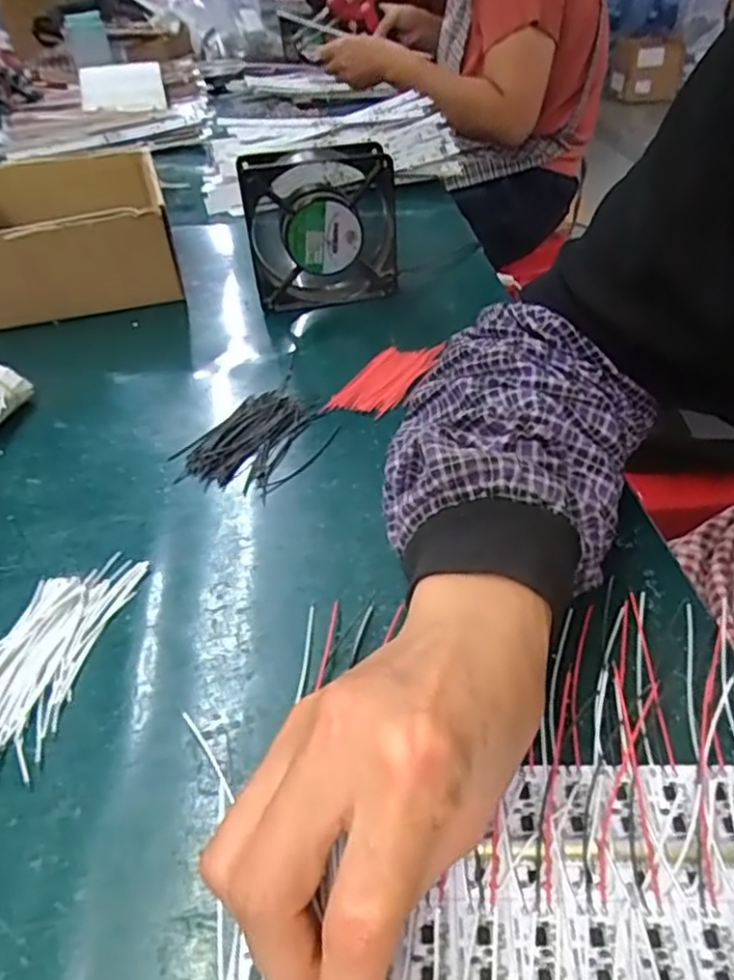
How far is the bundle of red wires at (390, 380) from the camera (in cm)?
49.8
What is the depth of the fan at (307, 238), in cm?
56.8
